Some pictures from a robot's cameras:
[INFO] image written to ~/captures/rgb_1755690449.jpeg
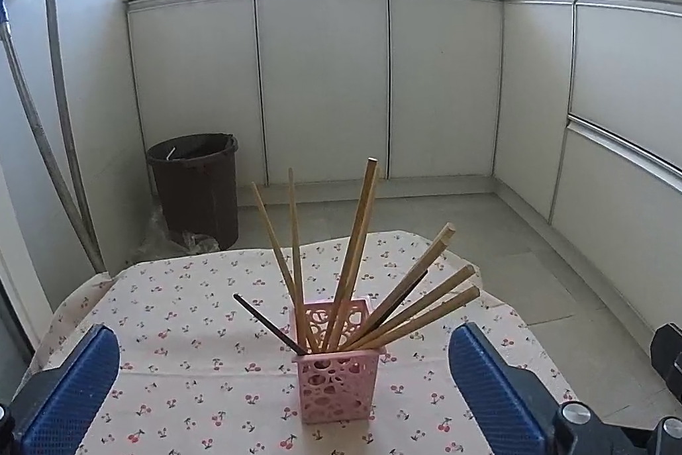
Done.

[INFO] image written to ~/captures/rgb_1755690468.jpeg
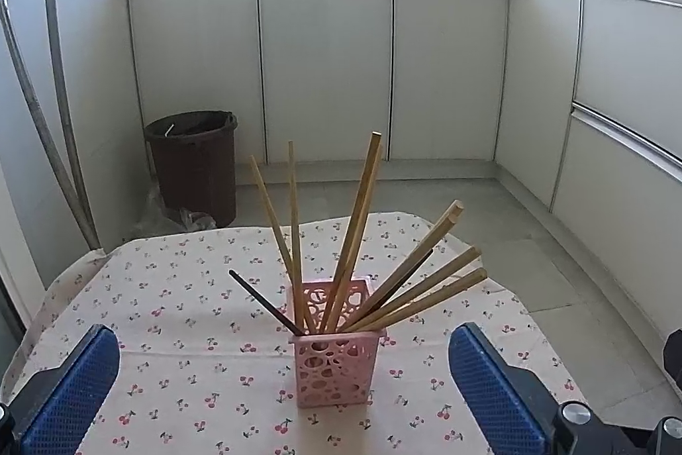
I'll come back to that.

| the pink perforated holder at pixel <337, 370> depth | 12.8 inches. |
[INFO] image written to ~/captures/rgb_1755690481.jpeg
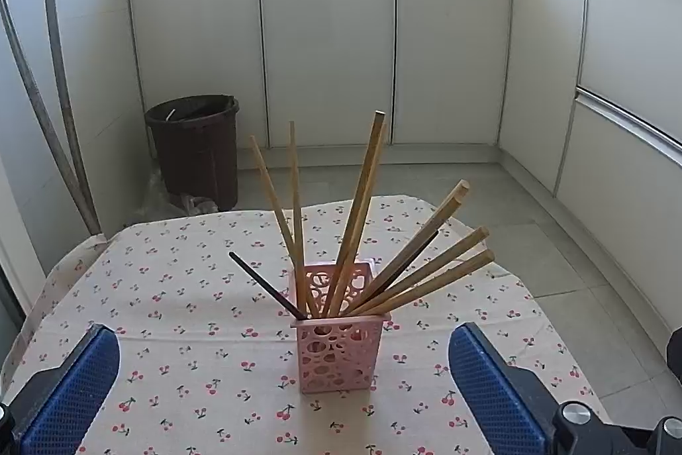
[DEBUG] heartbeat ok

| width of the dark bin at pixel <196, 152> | 8.6 inches. |
